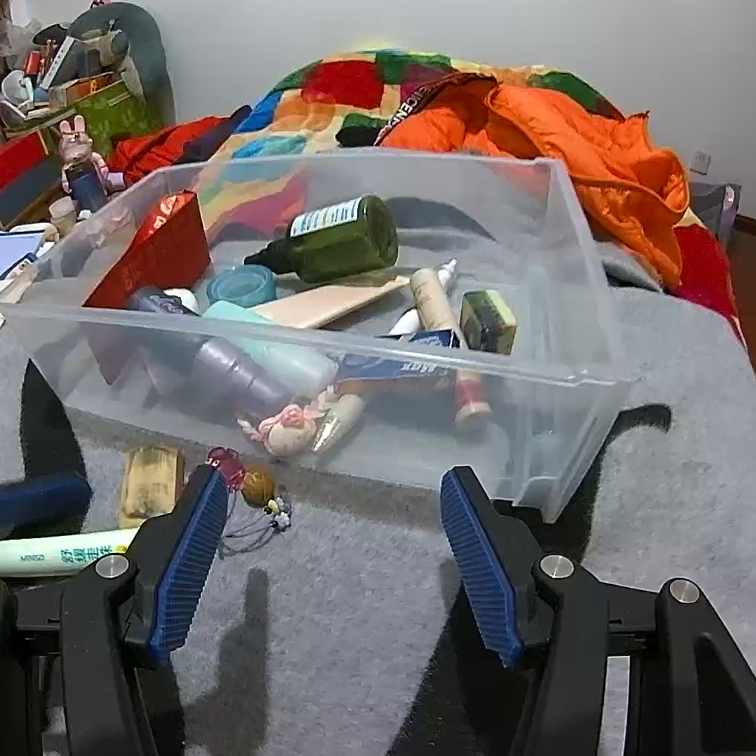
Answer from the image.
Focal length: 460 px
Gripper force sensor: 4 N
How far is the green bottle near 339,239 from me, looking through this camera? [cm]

23.5 cm.

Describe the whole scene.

A clear plastic bin holding bottles, tubes and other small items sits on a grey cloth surface, with a few more items lying in front of it. Two black gripper arms reach in from the bottom of the view. Behind the bin are a puffy jacket, a patterned bedcover and a cluttered corner by a plain wall.

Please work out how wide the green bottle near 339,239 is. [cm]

4.1 cm.

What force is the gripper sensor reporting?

4 N

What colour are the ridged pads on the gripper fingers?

Blue

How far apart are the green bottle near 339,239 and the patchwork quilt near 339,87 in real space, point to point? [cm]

65.7 cm.

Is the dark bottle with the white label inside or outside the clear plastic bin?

Inside

